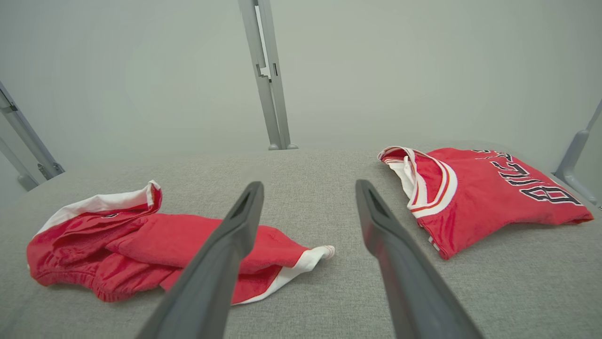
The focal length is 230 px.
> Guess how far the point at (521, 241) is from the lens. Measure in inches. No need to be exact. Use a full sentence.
The estimated depth of the point at (521, 241) from the camera is 10 inches.
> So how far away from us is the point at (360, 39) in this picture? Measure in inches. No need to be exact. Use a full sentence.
Relative to the camera, the point at (360, 39) sits at a depth of 24 inches.
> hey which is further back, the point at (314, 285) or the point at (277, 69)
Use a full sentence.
Looking at the point at (314, 285) and the point at (277, 69), the one further back is the point at (277, 69).
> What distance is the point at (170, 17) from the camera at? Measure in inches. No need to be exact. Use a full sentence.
Measured from the camera, the point at (170, 17) is 25 inches away.
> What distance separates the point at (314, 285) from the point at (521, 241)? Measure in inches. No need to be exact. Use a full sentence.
Measured in 3D, the distance from the point at (314, 285) to the point at (521, 241) is 9 inches.
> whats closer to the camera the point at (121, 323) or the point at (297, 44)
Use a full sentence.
Out of the point at (121, 323) and the point at (297, 44), closest to the camera is the point at (121, 323).
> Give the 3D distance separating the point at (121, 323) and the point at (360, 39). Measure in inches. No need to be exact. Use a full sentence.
The distance separating the point at (121, 323) and the point at (360, 39) is roughly 28 inches.
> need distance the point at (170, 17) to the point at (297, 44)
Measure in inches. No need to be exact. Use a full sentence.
As the crow flies, the point at (170, 17) to the point at (297, 44) is 14 inches.
